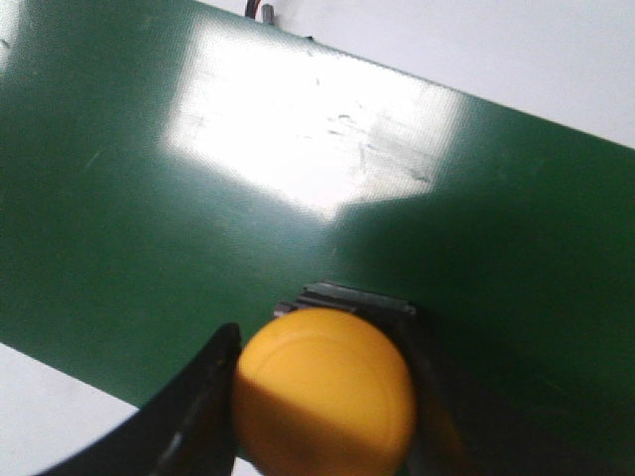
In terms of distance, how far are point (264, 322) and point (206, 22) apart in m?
0.110

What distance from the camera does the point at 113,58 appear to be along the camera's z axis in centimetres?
18.4

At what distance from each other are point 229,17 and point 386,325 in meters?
0.124

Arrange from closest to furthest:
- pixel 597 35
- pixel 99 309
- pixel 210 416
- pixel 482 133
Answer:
pixel 210 416
pixel 482 133
pixel 99 309
pixel 597 35

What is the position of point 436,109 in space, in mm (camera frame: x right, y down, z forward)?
(41, -39, 165)

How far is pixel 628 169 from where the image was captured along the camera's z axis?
0.157m

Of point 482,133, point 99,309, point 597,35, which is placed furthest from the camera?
point 597,35

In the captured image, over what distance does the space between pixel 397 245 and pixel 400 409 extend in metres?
0.084

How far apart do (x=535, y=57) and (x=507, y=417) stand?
0.202 m

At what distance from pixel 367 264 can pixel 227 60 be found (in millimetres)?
88

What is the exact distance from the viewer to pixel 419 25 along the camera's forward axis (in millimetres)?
236

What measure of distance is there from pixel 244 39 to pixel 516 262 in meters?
0.121

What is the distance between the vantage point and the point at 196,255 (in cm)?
17.9

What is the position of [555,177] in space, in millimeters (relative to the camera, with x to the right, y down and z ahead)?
(78, -16, 160)

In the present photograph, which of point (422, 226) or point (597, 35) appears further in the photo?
point (597, 35)

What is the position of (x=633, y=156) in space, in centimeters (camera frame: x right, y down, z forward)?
(10.1, -2.2, 15.6)

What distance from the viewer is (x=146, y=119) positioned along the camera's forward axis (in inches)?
7.16

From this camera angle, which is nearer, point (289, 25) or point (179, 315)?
point (179, 315)

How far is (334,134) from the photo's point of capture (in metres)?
0.171

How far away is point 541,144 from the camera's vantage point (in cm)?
16.0

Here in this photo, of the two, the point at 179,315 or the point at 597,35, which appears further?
the point at 597,35

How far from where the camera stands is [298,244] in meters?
0.173

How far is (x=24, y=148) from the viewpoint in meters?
0.190
